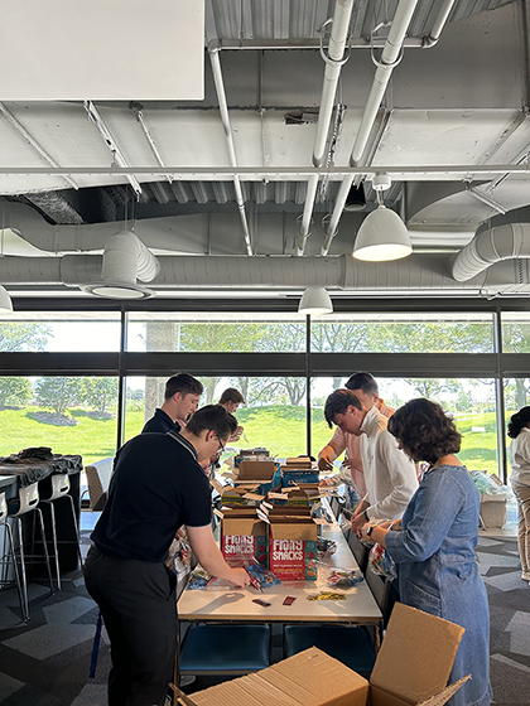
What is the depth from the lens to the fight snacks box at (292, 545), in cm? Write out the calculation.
Edges: (296, 508), (296, 581)
True span across the view ≈ 37.2 cm
Span in the image = 581 - 508 = 73 px
Focal length ≈ 510 px
Depth = focal length × true span / span in the image = 510 × 37.2 / 73 = 259.9 cm
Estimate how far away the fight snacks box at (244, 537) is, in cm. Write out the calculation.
Edges: (243, 508), (243, 566)
True span across the view ≈ 31.0 cm
Span in the image = 566 - 508 = 58 px
Depth = focal length × true span / span in the image = 510 × 31.0 / 58 = 272.6 cm
